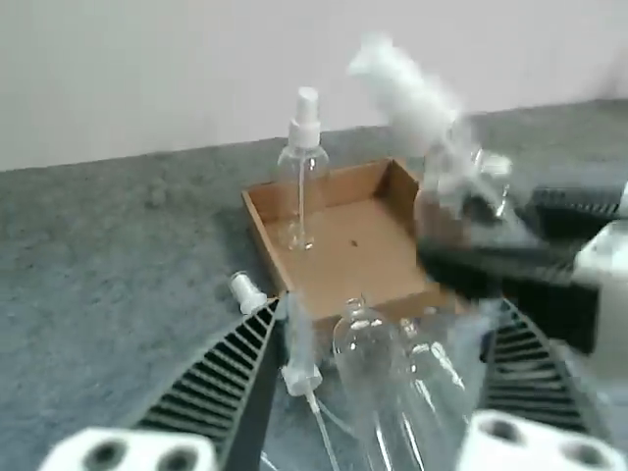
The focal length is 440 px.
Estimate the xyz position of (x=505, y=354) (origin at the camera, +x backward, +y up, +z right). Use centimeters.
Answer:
(-9.5, -2.6, 4.1)

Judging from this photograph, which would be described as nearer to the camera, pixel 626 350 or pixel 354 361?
pixel 626 350

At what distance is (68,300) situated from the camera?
33.9 centimetres

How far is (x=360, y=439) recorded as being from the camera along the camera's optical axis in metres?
0.272

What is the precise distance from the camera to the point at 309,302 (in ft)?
1.122

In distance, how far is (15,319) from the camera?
0.326m

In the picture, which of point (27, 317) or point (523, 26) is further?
point (523, 26)

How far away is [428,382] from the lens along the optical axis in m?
0.299

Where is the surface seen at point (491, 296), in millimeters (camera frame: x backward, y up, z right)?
(-138, -19, 55)

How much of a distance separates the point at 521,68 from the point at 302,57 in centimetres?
27.7

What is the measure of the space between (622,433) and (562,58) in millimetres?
455

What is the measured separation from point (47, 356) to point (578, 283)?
0.323 meters

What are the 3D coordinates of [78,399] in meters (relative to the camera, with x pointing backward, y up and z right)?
(-0.285, -0.105, -0.151)

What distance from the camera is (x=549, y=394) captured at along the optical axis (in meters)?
0.083

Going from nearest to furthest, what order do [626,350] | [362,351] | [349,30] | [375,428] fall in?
[626,350] → [375,428] → [362,351] → [349,30]

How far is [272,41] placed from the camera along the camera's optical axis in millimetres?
450

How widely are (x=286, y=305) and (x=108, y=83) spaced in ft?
1.336

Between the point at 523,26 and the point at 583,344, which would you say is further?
the point at 523,26

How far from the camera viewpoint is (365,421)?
27.9cm

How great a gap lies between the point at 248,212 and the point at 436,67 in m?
0.298

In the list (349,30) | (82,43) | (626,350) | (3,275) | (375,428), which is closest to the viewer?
(626,350)

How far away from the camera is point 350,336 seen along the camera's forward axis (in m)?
0.317

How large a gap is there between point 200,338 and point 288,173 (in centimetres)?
14.1
